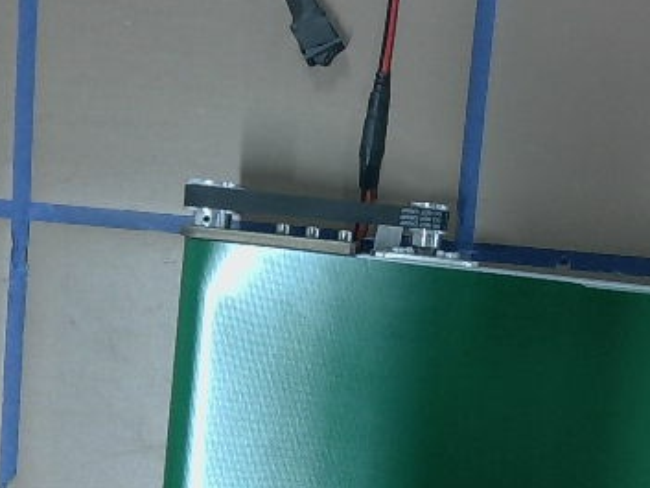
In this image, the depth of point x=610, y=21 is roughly 0.44 m.
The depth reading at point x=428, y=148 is 0.45 m.
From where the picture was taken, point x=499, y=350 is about 0.38 m away.
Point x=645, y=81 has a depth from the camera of 0.43 m.
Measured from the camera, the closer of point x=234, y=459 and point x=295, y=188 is point x=234, y=459.
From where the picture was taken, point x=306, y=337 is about 0.39 m away.
